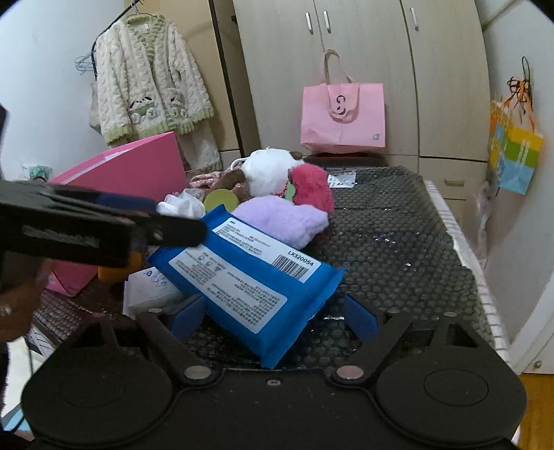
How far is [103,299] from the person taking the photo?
20.6cm

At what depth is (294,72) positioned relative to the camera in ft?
2.924

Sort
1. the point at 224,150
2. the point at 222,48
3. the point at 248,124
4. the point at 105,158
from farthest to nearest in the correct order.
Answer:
the point at 224,150
the point at 248,124
the point at 222,48
the point at 105,158

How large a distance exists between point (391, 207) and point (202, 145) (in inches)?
47.74

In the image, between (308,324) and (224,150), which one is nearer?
(308,324)

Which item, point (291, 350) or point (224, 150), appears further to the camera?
point (224, 150)

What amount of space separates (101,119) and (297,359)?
111.9 cm

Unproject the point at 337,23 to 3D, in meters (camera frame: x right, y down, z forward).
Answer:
(0.250, -0.848, 0.715)

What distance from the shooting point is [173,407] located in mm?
44

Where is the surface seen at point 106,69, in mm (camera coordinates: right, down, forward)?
(-683, -698, 712)

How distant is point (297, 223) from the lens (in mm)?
199

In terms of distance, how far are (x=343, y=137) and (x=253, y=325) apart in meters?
0.859

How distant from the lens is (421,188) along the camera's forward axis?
0.301 m

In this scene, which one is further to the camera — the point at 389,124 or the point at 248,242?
the point at 389,124

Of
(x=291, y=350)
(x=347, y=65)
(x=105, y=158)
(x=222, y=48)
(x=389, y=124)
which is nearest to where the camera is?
(x=291, y=350)

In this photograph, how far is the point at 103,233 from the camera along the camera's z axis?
88mm

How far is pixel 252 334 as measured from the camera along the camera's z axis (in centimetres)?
13.6

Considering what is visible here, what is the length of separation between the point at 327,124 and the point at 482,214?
731mm

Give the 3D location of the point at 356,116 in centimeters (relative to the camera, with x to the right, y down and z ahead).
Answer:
(29.5, -44.3, 81.1)

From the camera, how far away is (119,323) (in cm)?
7.9

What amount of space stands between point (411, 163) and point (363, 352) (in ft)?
3.569

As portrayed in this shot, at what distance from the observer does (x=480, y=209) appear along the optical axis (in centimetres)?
80.1

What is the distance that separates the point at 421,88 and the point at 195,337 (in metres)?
1.082
